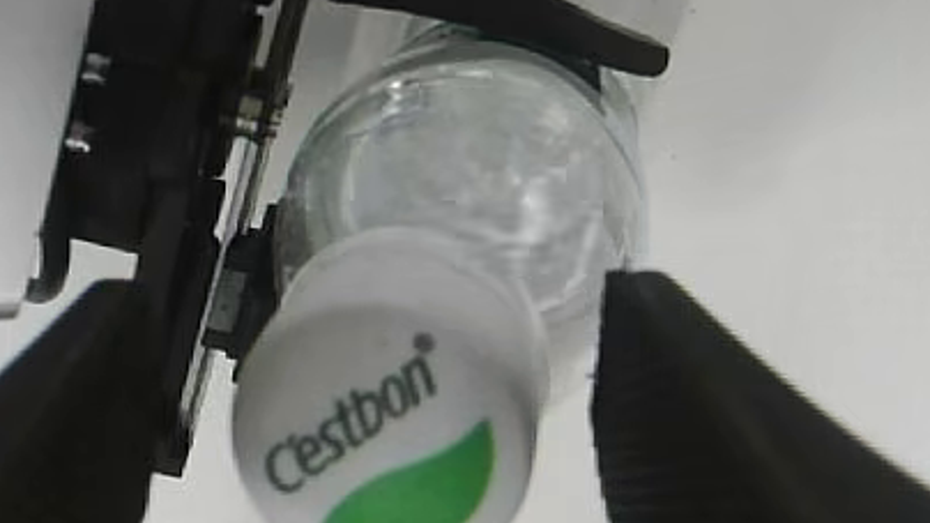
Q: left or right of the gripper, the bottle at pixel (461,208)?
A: right
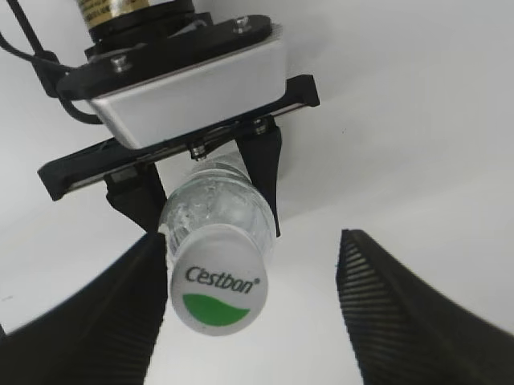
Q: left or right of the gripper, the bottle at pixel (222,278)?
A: left
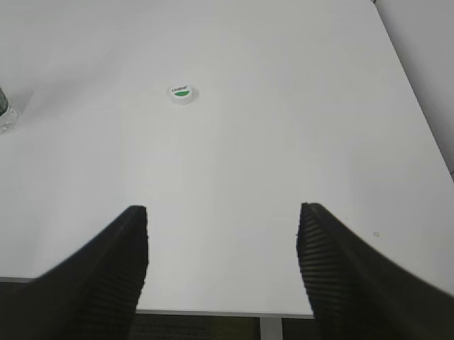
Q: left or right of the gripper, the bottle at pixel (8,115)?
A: left
